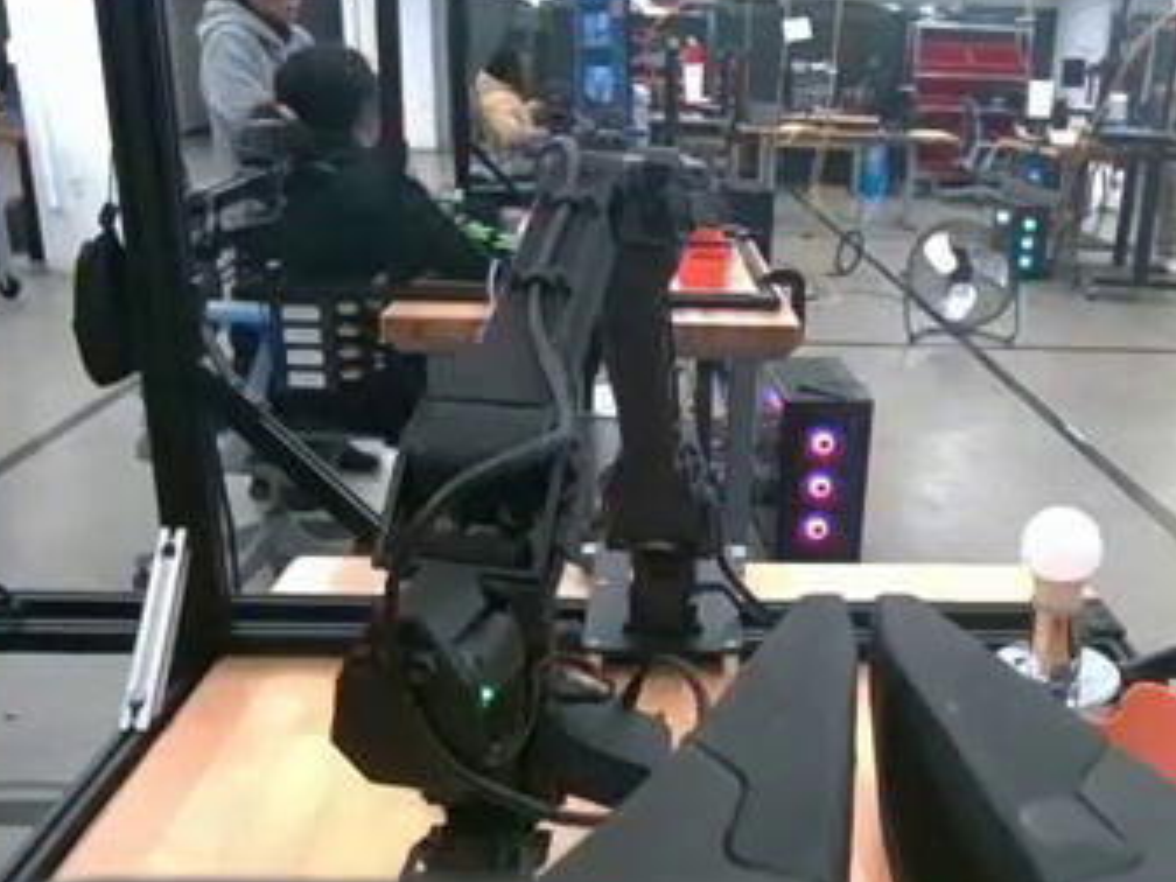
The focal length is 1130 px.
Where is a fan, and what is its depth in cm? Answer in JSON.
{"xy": [957, 264], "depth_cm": 553.4}
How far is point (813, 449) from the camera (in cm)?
315.6
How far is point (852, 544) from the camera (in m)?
3.24
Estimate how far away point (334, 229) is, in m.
2.31
